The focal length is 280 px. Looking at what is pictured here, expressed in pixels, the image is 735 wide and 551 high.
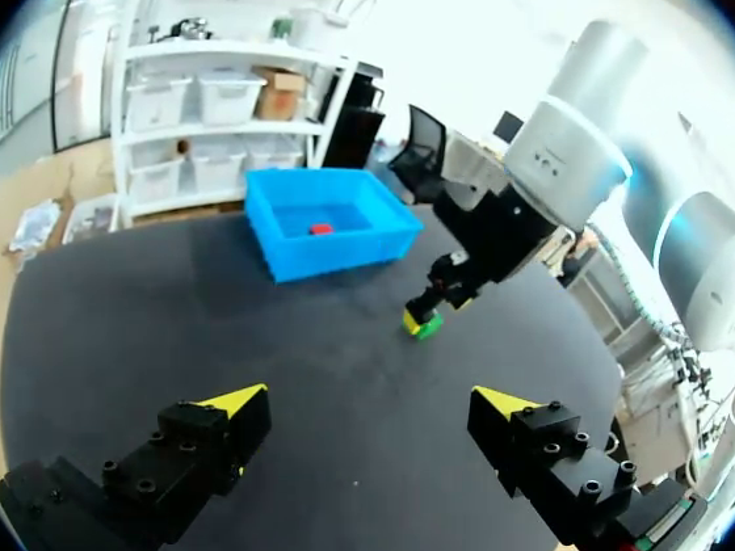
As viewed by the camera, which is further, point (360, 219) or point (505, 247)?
point (360, 219)

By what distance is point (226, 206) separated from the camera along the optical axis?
142.3 cm

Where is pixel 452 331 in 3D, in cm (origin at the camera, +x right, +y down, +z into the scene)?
(12.4, 8.1, 38.6)

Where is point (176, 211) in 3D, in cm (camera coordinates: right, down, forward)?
(-104.9, -36.3, 123.6)

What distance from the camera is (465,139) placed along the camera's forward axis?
2.286 meters

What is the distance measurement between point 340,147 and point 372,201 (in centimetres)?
135.6

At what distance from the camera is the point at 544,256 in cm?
160.8

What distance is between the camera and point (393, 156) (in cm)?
200.8

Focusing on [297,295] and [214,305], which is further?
[297,295]

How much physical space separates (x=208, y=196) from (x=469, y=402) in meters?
1.493

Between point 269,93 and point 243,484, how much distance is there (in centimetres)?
141.5

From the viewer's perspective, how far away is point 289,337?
28.6cm

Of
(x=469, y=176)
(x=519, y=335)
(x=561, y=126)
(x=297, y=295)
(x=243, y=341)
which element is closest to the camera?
(x=561, y=126)

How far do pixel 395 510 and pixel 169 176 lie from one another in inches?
59.14

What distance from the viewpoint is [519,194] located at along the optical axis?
199 millimetres

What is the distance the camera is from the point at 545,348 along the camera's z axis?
0.446 m

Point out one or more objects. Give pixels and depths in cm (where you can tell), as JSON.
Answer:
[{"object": "green cube", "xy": [427, 324]}, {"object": "blue plastic box", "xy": [326, 240], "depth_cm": 32.0}]

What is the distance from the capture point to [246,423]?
0.082 meters
